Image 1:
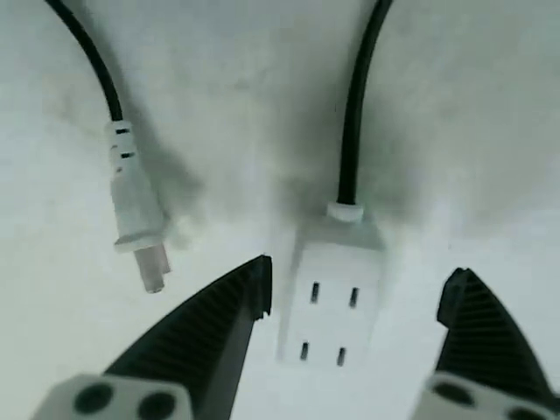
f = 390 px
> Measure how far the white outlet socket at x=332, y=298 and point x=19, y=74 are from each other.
approx. 12.7 centimetres
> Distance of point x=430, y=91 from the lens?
approx. 12.9 centimetres
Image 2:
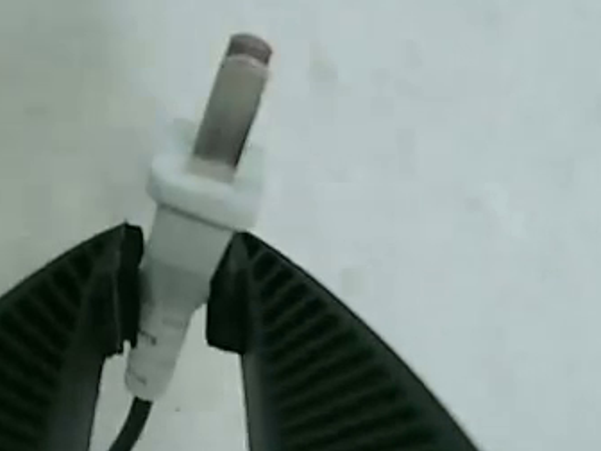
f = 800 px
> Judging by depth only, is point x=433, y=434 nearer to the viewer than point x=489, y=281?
yep
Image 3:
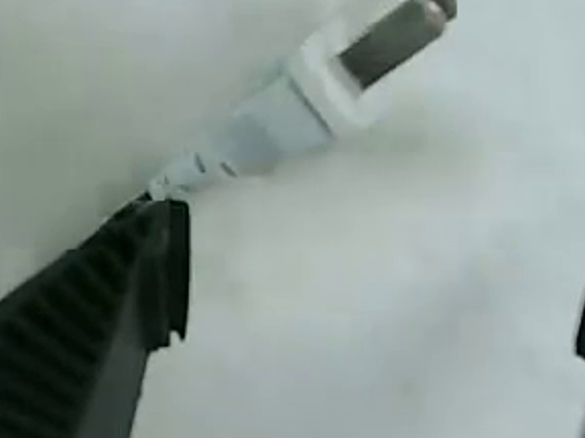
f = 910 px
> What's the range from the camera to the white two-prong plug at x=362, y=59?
approx. 12.6 centimetres
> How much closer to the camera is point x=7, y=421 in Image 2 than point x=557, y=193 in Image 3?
6.7 centimetres
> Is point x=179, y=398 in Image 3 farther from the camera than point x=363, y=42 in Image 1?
yep
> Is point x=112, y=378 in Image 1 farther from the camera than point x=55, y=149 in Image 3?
nope
